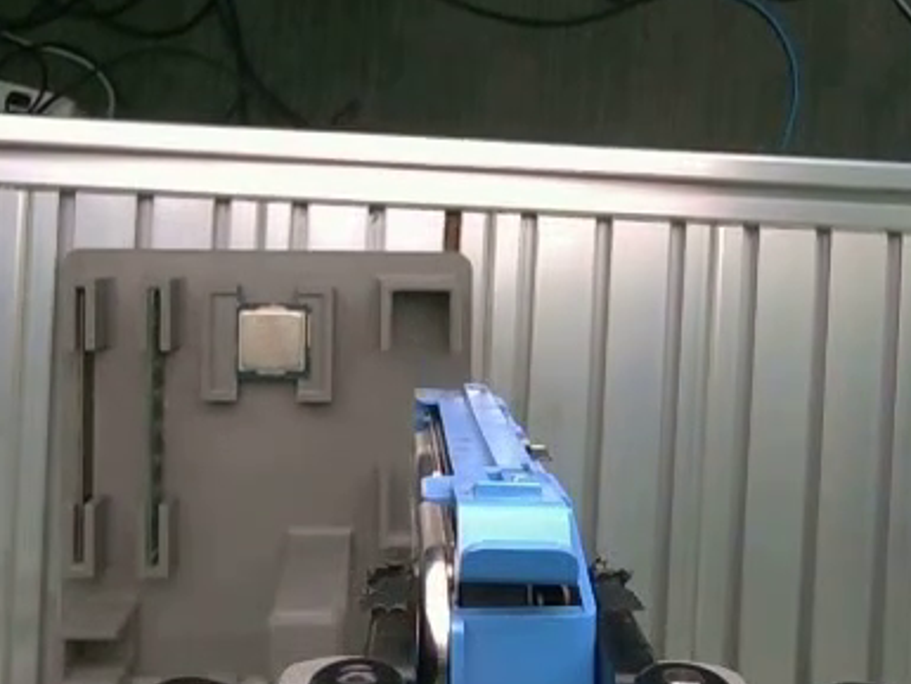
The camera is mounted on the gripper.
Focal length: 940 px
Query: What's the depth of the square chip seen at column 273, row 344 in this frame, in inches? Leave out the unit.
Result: 18.1
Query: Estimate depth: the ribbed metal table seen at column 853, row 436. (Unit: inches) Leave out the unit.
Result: 19.5
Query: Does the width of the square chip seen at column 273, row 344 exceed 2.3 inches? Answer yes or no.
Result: No.
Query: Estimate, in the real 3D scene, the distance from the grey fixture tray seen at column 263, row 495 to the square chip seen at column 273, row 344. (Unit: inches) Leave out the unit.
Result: 3.1
